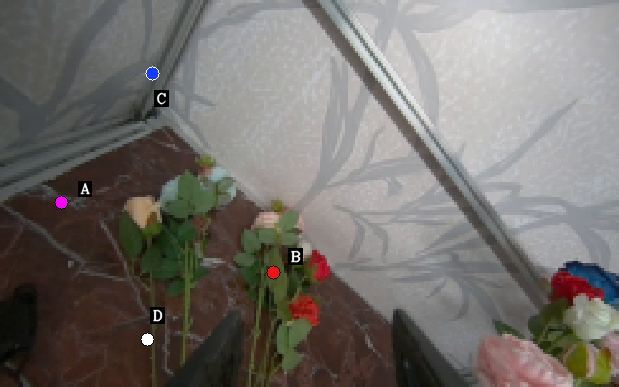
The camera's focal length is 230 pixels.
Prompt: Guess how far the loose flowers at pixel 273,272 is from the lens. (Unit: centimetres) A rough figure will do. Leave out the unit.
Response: 45

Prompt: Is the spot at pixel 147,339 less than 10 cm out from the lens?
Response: no

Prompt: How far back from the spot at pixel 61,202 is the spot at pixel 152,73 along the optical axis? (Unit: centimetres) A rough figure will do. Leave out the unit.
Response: 15

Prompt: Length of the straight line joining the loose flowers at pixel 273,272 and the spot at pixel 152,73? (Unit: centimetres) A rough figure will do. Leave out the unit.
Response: 44

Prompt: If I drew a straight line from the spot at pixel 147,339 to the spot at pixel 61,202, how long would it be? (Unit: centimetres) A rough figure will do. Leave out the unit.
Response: 21

